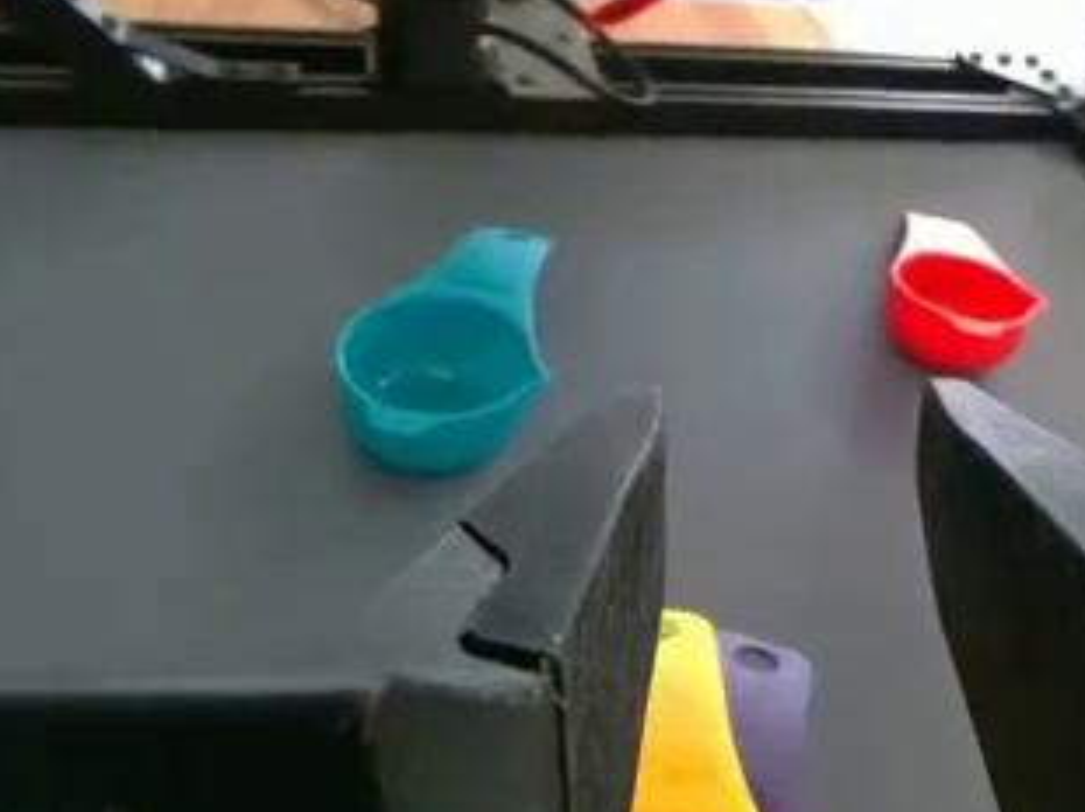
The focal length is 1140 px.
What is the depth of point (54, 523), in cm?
33.4
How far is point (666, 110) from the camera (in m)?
0.597
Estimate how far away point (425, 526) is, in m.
0.356
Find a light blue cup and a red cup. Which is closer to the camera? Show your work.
Light blue cup: pixel (442, 365), depth: about 39.5 cm
Red cup: pixel (964, 306), depth: about 47.8 cm
Compare the depths: 39.5 < 47.8
Answer: light blue cup
